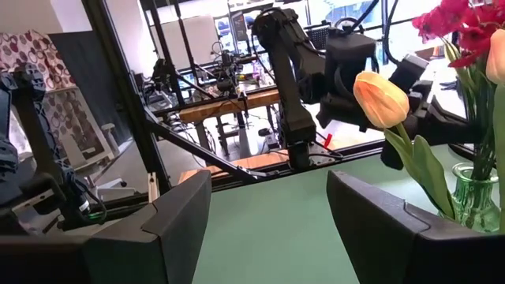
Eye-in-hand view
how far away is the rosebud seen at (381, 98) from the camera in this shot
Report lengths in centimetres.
18.7 centimetres
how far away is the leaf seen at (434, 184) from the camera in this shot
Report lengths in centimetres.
19.7 centimetres
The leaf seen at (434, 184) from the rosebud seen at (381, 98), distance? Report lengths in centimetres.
8.1 centimetres
